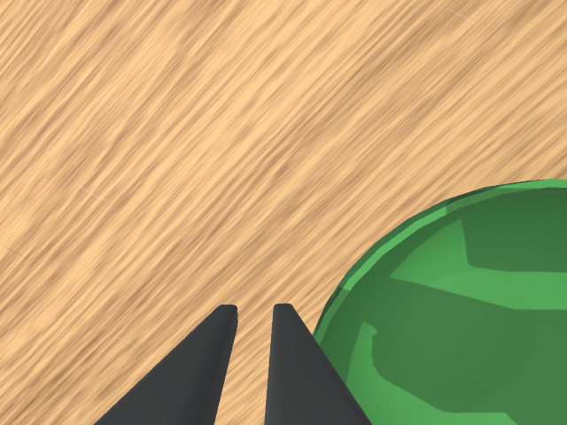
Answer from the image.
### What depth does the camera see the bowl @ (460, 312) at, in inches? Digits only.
7.9

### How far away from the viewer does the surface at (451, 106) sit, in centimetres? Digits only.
18.4

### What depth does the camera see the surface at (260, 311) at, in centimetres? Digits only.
20.6

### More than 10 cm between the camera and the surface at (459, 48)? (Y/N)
Y

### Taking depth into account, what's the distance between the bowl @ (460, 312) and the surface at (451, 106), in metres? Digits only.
0.111

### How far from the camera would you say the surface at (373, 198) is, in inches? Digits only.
7.6

